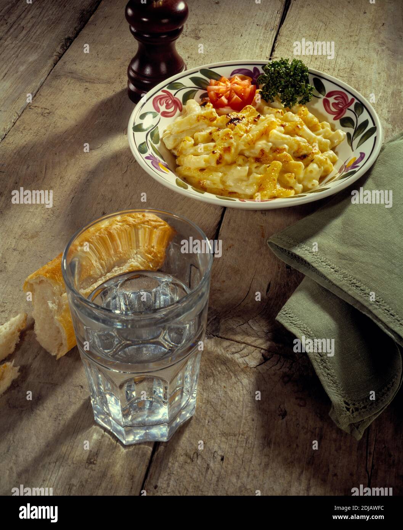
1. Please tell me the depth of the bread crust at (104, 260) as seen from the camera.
About 58 centimetres
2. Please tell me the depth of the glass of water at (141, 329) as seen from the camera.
About 52 centimetres
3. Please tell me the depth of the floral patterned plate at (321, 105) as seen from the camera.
About 77 centimetres
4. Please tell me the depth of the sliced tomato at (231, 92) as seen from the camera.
About 77 centimetres
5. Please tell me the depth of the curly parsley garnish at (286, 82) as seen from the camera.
About 75 centimetres
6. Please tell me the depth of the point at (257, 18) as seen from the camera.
About 95 centimetres
